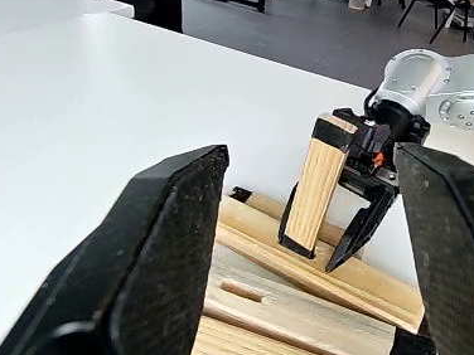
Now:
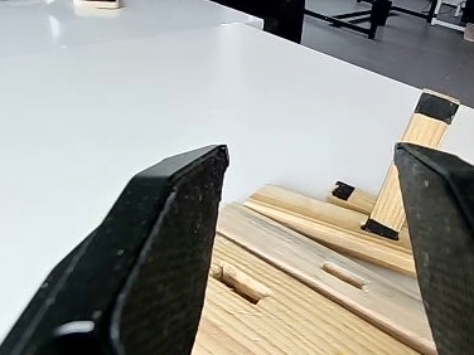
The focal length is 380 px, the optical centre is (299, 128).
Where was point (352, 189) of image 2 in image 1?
[249, 194]
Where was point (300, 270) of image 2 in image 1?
hidden
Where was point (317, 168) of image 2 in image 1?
hidden
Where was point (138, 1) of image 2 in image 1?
out of view
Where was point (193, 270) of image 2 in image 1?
on the gripper
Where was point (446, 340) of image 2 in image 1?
on the gripper
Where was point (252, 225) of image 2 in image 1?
hidden
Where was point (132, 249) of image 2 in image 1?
on the gripper
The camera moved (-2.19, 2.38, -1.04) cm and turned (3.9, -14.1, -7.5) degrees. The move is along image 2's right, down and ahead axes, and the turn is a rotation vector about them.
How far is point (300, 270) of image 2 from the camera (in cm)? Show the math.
Same point in image 1: hidden, so can't triangulate
Depth by eye ≈ 25.7 cm
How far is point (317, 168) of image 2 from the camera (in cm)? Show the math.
Same point in image 1: hidden, so can't triangulate
Depth by eye ≈ 43.1 cm
